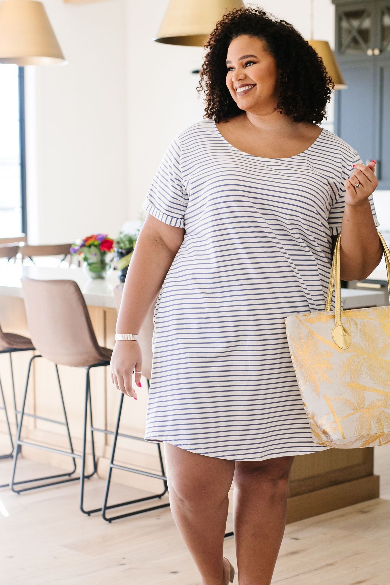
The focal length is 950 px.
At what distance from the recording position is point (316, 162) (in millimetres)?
2164

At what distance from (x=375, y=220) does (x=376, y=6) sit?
496cm

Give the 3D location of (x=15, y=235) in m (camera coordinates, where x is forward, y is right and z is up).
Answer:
(8.41, -1.56, 0.50)

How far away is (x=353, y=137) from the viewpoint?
273 inches

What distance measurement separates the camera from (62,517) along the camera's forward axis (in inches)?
140

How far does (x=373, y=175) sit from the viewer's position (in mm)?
2030

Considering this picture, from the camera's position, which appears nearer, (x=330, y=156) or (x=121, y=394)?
(x=330, y=156)

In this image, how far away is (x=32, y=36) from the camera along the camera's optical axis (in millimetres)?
3821

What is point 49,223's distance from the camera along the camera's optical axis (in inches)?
333

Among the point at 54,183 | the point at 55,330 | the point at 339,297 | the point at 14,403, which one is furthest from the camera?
the point at 54,183

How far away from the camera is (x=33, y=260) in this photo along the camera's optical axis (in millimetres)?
7678

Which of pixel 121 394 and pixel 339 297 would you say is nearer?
pixel 339 297

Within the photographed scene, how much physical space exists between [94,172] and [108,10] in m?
1.47

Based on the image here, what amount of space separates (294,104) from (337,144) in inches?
5.4

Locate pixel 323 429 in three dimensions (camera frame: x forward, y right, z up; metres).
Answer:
(2.03, 0.28, -0.30)

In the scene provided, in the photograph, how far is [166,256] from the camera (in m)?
2.20

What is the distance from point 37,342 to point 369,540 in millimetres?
1465

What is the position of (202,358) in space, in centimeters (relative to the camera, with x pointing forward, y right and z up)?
(211, 2, -15)

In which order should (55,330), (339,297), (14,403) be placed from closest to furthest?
(339,297), (55,330), (14,403)

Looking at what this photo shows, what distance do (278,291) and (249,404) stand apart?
261 millimetres

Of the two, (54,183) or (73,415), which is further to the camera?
(54,183)

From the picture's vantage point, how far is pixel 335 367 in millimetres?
2033

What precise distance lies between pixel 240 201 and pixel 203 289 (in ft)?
0.69
